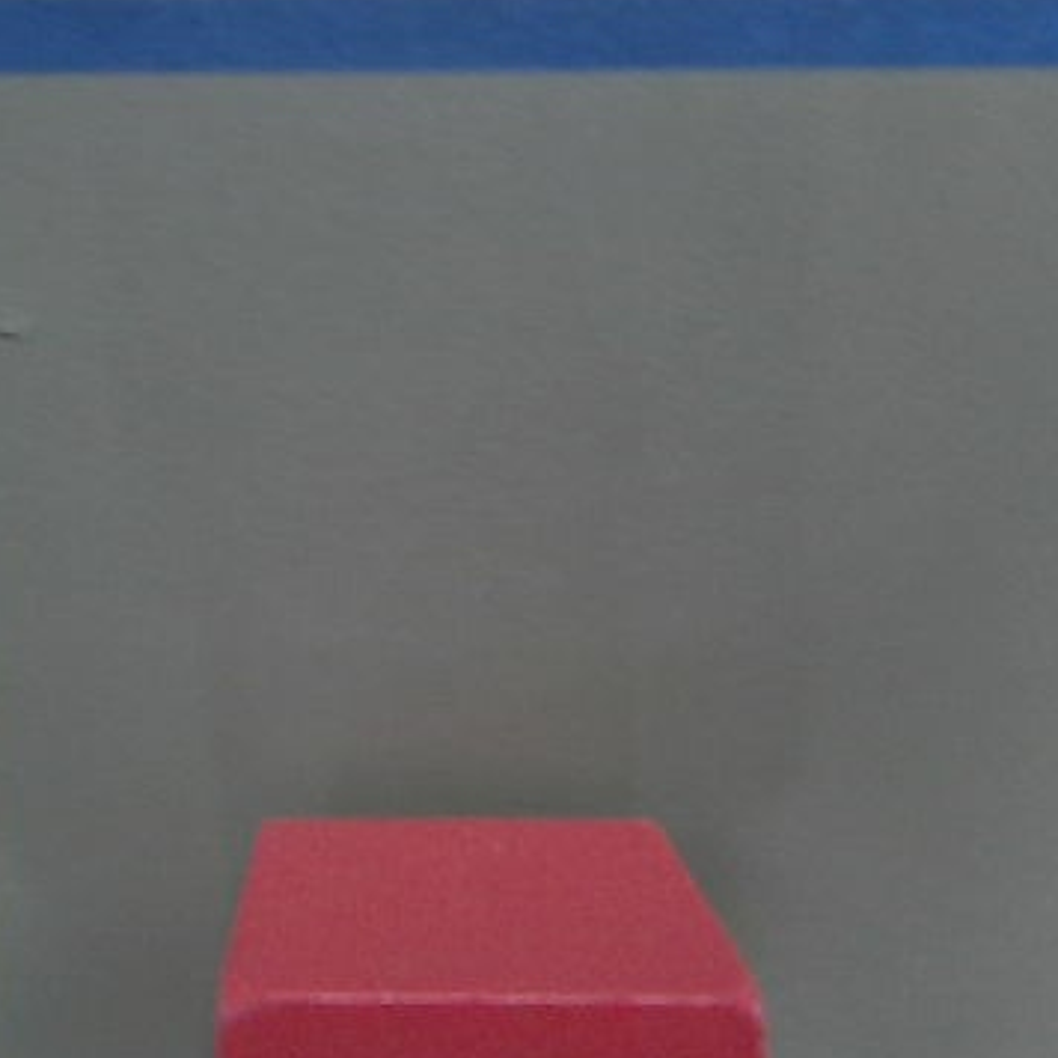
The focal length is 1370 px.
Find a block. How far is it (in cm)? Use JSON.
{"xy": [426, 967], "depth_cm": 13.1}
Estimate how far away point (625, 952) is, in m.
0.135
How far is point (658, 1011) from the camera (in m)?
0.125
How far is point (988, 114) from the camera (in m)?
0.180
